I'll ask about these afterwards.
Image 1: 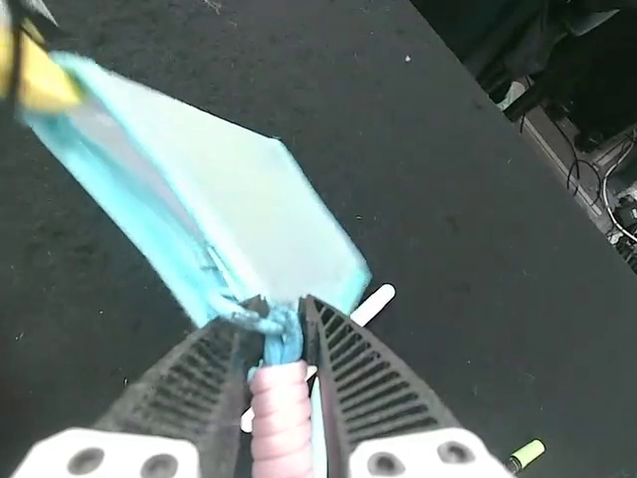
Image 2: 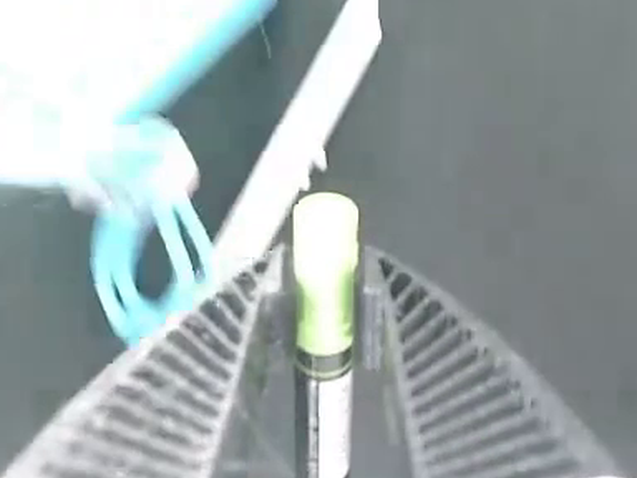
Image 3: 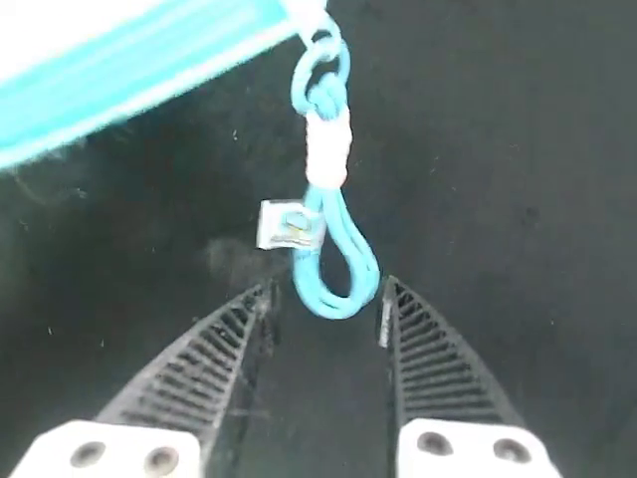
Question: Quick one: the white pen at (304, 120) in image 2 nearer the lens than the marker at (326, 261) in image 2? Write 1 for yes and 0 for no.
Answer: 0

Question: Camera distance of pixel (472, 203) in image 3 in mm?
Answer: About 284 millimetres.

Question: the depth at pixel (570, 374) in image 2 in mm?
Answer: About 321 millimetres.

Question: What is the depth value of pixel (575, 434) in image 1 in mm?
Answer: About 341 millimetres.

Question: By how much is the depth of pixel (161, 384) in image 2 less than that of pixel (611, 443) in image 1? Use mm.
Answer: 245 millimetres.

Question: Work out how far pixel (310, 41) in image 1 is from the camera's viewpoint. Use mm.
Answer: About 395 millimetres.

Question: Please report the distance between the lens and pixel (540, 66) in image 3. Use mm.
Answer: About 304 millimetres.

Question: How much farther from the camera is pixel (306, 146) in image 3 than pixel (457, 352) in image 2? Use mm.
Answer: 169 millimetres.

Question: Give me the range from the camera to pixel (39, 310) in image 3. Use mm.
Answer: About 239 millimetres.

